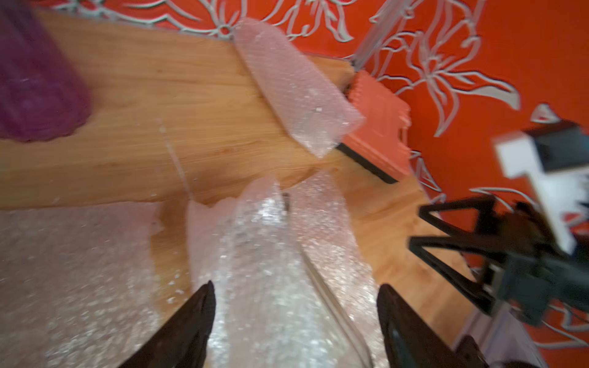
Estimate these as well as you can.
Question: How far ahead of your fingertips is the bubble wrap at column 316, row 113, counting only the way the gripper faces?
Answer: 293mm

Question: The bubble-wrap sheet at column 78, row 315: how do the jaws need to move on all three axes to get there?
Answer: 213mm left, 113mm down, 60mm forward

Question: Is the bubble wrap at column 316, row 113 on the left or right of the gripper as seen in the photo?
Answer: right

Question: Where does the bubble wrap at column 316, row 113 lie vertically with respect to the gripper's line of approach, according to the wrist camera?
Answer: 23mm up

